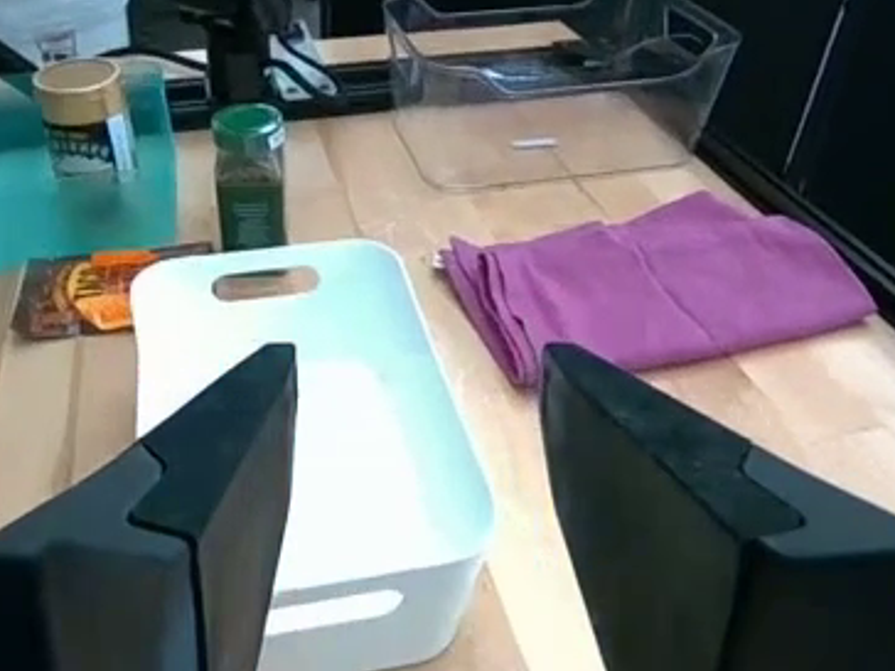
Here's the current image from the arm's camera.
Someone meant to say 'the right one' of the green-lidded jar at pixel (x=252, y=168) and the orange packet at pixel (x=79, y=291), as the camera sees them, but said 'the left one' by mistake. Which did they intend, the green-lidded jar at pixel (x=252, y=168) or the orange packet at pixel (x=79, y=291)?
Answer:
the green-lidded jar
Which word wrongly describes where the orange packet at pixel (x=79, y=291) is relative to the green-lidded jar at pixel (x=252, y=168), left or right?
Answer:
right
